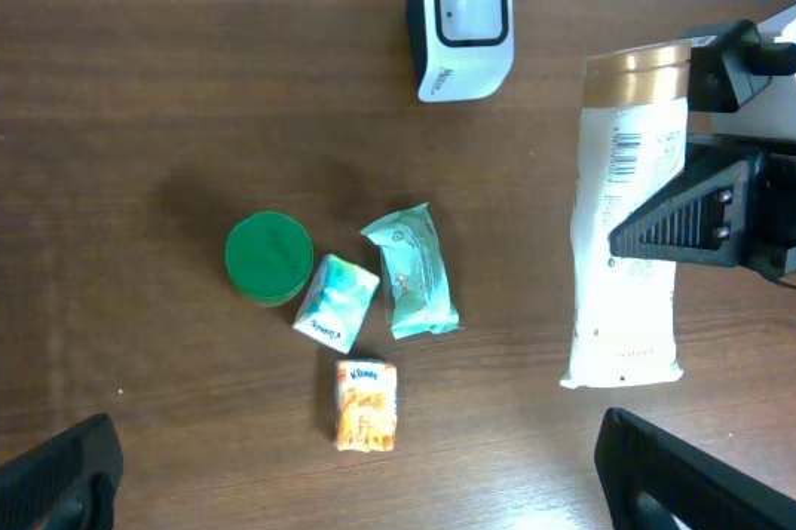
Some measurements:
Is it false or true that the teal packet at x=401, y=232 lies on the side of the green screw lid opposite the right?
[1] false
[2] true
[1]
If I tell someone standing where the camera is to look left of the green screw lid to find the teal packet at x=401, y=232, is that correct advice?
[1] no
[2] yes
[1]
